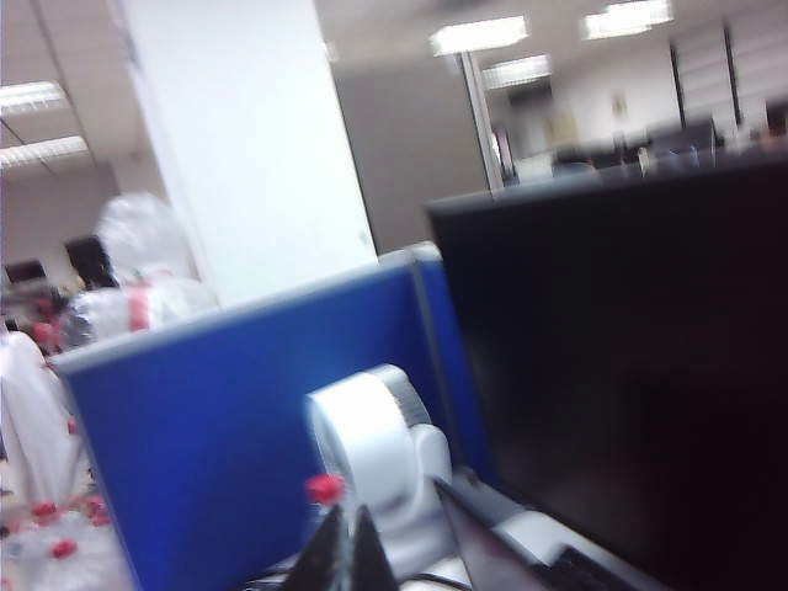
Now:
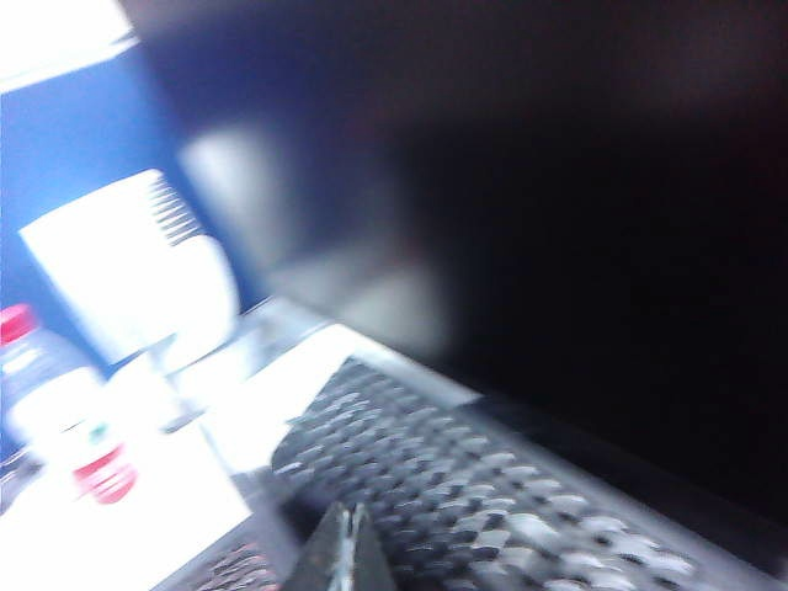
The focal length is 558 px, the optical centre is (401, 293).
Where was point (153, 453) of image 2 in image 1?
out of view
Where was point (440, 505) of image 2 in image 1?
out of view
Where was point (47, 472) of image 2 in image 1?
out of view
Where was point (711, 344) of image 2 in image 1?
out of view
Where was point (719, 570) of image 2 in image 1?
out of view
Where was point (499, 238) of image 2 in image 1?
[764, 505]
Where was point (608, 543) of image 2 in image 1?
out of view
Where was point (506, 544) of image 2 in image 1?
out of view
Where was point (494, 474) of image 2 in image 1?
out of view
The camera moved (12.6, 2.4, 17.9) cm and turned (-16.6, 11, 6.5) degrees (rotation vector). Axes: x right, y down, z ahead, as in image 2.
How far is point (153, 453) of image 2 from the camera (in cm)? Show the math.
Match in image 1: out of view, so can't triangulate
Depth ≈ 61.8 cm
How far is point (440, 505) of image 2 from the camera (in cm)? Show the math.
Match in image 1: out of view, so can't triangulate
Depth ≈ 41.1 cm
